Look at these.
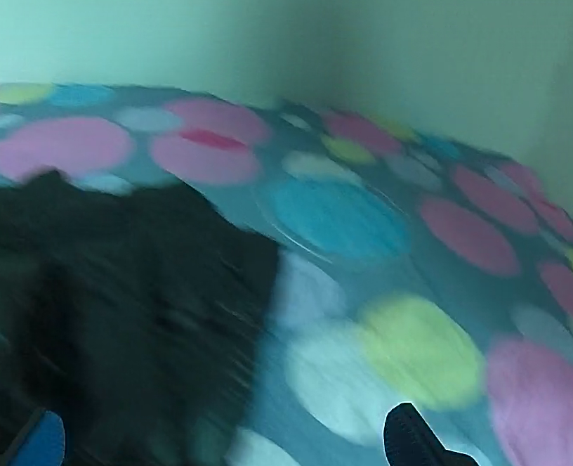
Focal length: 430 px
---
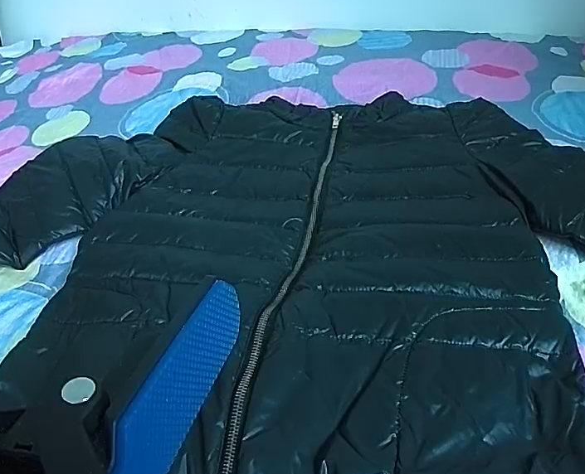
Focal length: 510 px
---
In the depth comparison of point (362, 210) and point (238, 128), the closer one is point (362, 210).
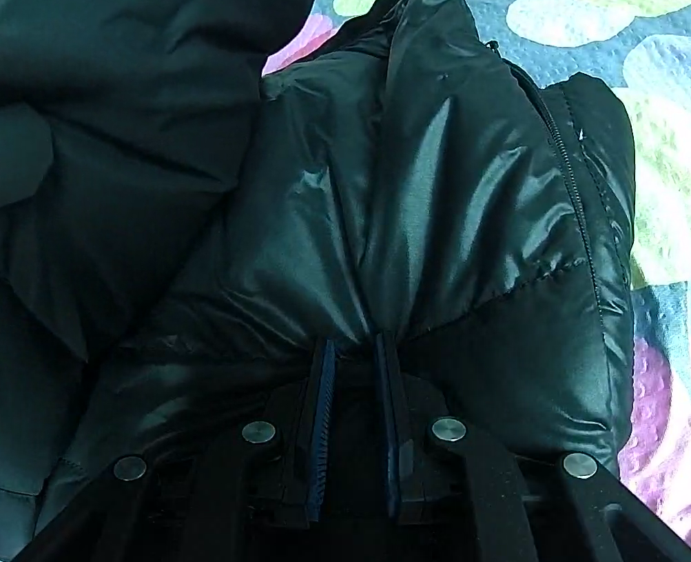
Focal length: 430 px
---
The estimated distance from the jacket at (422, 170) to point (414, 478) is 0.074 m.
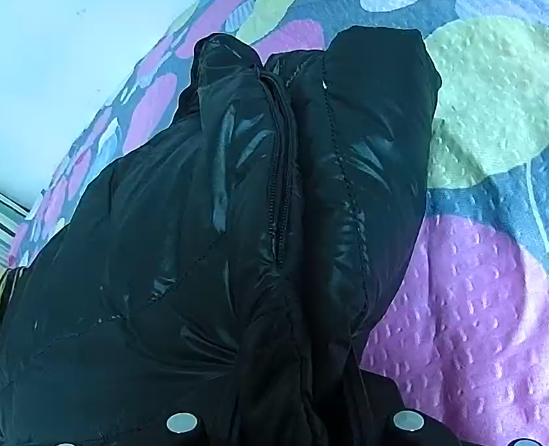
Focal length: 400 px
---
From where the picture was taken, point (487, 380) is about 0.094 m away.
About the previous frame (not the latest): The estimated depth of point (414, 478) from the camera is 0.065 m.
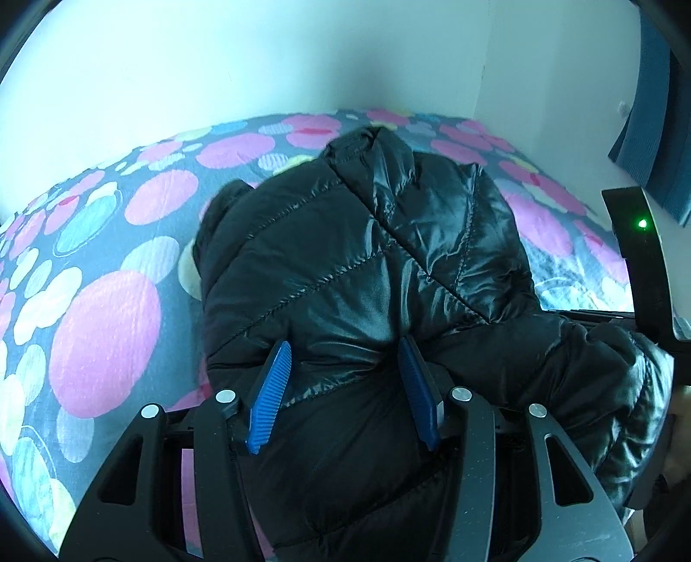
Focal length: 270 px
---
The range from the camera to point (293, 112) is 0.608 m.
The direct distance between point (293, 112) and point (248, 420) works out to 0.740 m.
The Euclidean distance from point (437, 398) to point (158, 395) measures 0.196 m.
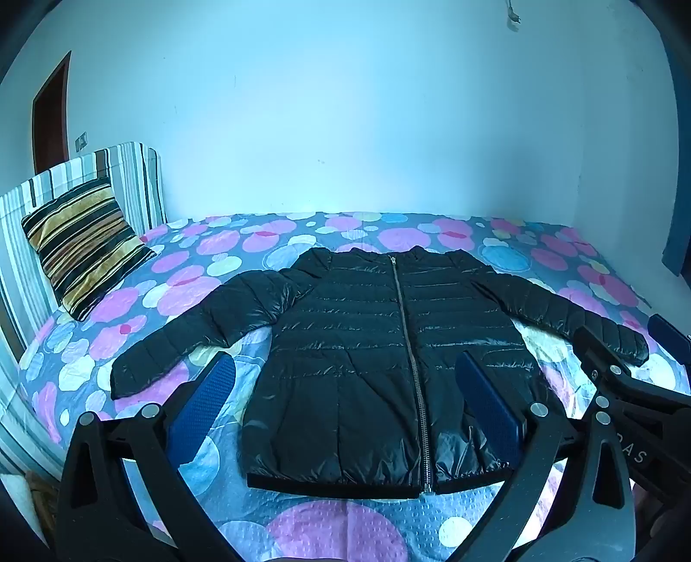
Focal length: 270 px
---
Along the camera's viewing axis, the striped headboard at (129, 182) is 0.760 m out.
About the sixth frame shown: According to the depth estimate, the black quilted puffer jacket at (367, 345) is 0.369 m from the camera.
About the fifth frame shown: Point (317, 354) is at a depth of 0.119 m.
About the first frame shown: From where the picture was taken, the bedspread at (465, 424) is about 0.246 m away.
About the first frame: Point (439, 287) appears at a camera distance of 0.368 m.
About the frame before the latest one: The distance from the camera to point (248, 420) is 0.067 m.
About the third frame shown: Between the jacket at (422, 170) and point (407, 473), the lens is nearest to point (407, 473).
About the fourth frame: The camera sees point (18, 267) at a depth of 0.963 m.
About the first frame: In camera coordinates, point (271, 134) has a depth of 0.546 m.
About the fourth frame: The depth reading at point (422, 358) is 0.113 m.
